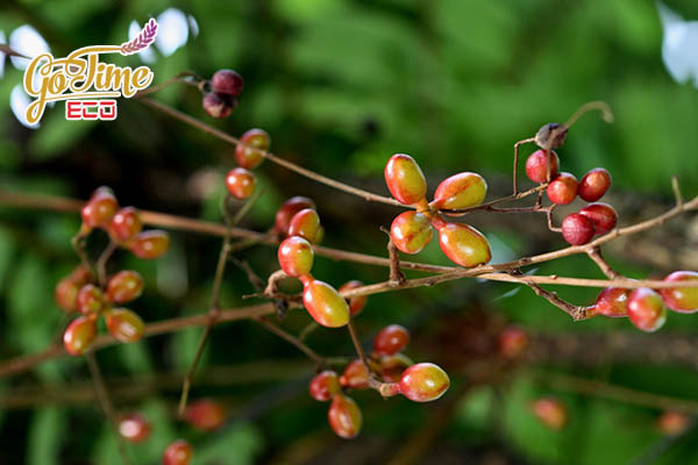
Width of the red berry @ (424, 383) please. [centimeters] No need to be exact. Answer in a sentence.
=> The red berry @ (424, 383) has a width of 1 centimetre.
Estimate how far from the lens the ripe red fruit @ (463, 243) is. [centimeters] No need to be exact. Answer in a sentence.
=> From where the picture was taken, the ripe red fruit @ (463, 243) is about 20 centimetres away.
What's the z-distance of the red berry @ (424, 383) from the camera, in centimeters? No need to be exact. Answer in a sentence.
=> Relative to the camera, the red berry @ (424, 383) sits at a depth of 22 centimetres.
